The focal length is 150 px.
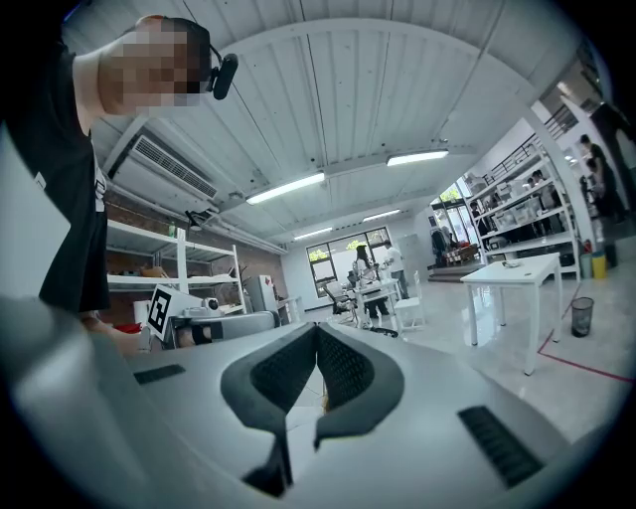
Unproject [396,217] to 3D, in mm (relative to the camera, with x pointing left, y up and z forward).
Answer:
(-2655, 1198, 4877)

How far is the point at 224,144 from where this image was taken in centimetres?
136.6

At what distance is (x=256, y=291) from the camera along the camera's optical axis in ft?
9.206

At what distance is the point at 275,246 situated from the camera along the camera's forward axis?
14.788ft

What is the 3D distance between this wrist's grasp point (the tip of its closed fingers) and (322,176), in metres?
2.108

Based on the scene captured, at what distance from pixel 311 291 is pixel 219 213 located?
357.7cm

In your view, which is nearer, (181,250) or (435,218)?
(181,250)

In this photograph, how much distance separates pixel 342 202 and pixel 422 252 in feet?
11.553

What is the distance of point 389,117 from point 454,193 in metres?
5.660

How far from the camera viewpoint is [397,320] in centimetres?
223.3

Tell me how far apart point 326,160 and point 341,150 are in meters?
0.276

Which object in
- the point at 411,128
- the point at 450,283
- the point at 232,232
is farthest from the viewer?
the point at 450,283

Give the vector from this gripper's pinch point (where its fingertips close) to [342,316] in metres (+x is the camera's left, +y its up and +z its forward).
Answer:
(-0.593, -1.675, 3.662)

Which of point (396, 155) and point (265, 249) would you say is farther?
point (265, 249)

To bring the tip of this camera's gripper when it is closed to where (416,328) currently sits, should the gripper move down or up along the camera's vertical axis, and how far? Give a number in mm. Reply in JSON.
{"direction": "down", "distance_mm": 1103}

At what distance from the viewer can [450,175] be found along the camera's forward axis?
2876 millimetres

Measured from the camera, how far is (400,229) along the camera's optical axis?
4.926 m

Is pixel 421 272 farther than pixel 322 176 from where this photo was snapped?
Yes

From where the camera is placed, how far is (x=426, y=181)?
325.2 cm

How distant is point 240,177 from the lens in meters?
1.975

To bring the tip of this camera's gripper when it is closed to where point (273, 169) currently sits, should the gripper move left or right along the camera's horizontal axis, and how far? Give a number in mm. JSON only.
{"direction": "left", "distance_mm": 686}

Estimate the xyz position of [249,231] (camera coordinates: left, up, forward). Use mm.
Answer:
(1929, 557, 3889)

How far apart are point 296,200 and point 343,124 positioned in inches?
70.96

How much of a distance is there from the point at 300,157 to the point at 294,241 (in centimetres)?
329.6

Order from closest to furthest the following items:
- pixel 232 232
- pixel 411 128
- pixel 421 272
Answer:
pixel 411 128 < pixel 232 232 < pixel 421 272

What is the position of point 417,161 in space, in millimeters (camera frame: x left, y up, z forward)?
(-1935, 1782, 2411)

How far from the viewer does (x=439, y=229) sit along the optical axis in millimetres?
4703
